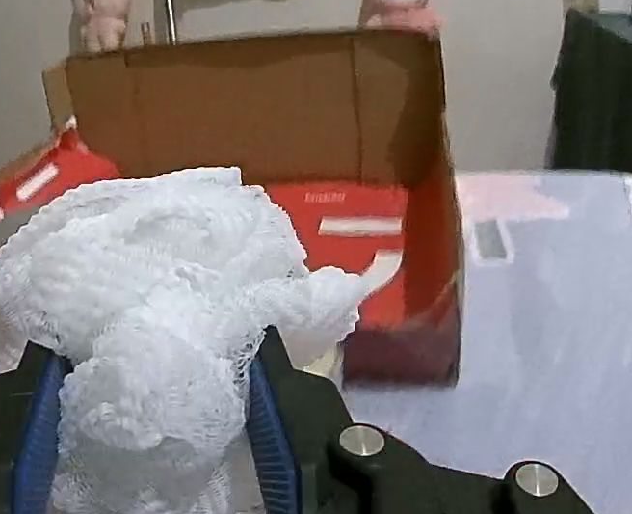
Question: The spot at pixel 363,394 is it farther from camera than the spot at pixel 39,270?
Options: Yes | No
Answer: Yes

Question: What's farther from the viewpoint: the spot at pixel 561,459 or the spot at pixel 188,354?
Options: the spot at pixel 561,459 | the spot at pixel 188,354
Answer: the spot at pixel 561,459

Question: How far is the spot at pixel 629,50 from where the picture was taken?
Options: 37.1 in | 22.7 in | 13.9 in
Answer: 37.1 in

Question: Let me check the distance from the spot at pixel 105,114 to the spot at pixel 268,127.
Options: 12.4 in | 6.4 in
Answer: 6.4 in

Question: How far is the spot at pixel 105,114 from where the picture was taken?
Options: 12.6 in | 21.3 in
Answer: 21.3 in

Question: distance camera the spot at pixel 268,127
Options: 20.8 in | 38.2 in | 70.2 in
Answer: 20.8 in

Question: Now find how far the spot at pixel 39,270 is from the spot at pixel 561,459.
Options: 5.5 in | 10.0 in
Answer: 10.0 in

